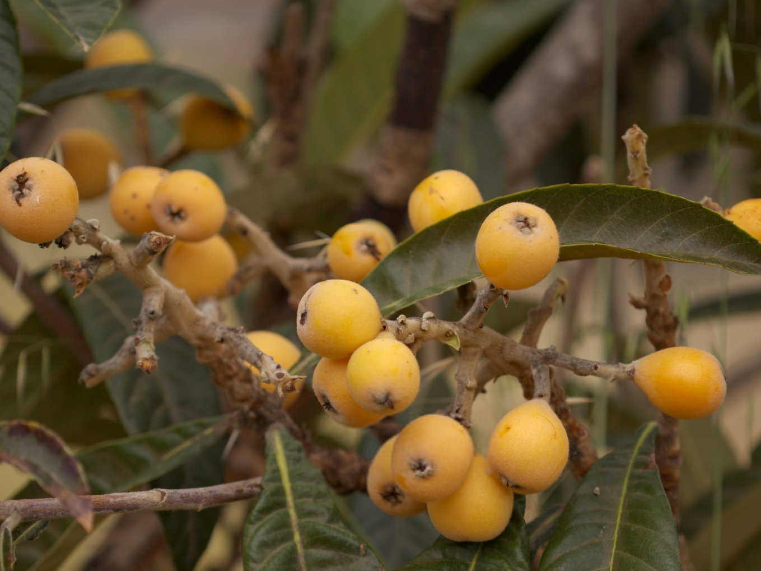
Operator: What is the depth value of the orange-tinged fruit at (x=682, y=381)? In mm, please.
Robot: 533 mm
Operator: What is the depth value of the spot at pixel (x=507, y=437)? In mm, please.
Robot: 528 mm
Operator: What is the depth value of the spot at pixel (x=699, y=366)? In mm, please.
Robot: 532 mm
Operator: What is the depth value of the spot at pixel (x=195, y=258)? In mm, please.
Robot: 667 mm
Operator: What is the depth value of the spot at pixel (x=272, y=511)? In mm, please.
Robot: 594 mm
Operator: Measure the spot at pixel (x=507, y=437) to the orange-tinged fruit at (x=682, y=381), straight line. In mm, please.
Robot: 74 mm
Operator: Estimate, in the real 3D scene, the distance from the spot at pixel (x=699, y=366) to the spot at pixel (x=195, y=258). In mm, please.
Robot: 268 mm
